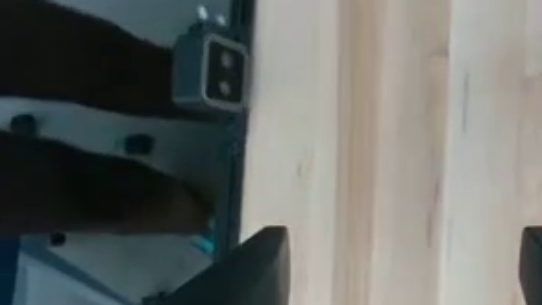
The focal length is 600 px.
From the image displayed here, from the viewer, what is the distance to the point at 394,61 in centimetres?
38.1

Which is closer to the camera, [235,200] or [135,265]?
[235,200]

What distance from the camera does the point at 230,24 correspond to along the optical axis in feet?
1.446

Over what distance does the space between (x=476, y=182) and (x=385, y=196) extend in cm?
5.8

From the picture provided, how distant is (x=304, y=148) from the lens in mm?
407

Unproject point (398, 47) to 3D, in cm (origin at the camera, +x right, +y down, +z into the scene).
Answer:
(8.3, -6.8, 38.1)

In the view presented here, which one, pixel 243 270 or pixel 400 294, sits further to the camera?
pixel 400 294

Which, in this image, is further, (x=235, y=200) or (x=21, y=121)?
(x=21, y=121)

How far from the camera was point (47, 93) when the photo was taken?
0.918 meters

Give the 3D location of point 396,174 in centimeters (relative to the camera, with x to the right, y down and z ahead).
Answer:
(8.0, 1.4, 37.5)

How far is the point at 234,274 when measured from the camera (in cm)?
8.4

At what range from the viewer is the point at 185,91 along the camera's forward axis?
1.276 feet

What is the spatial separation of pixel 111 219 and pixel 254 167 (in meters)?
0.693

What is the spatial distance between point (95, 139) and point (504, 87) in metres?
1.258

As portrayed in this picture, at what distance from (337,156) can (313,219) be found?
4.5cm

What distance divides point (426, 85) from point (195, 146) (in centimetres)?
101.8

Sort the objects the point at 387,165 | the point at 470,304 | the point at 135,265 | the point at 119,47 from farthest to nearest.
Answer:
the point at 135,265
the point at 119,47
the point at 387,165
the point at 470,304

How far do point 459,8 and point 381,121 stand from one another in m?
0.086

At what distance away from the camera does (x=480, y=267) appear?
0.345 metres

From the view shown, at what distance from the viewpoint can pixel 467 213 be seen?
0.352 meters

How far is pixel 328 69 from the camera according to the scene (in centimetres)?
40.3

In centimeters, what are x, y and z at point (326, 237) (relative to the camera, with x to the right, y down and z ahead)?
(3.7, 5.6, 39.4)

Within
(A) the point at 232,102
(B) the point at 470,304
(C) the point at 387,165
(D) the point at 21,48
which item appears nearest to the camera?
(B) the point at 470,304
